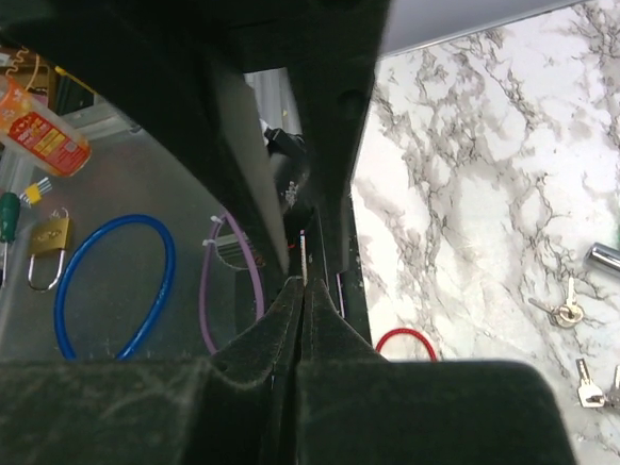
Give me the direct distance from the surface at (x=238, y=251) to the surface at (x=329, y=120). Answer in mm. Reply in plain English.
From the surface at (x=238, y=251) to the surface at (x=329, y=120) it is 438 millimeters.
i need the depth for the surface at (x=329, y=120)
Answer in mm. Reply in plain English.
The surface at (x=329, y=120) lies at roughly 104 millimeters from the camera.
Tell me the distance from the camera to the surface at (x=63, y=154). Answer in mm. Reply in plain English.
The camera sees the surface at (x=63, y=154) at a depth of 655 millimeters.
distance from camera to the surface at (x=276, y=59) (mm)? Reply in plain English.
The depth at the surface at (x=276, y=59) is 87 millimeters.
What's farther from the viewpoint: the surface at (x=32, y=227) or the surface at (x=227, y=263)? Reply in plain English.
In this photo, of the surface at (x=32, y=227) and the surface at (x=227, y=263), the more distant one is the surface at (x=32, y=227).
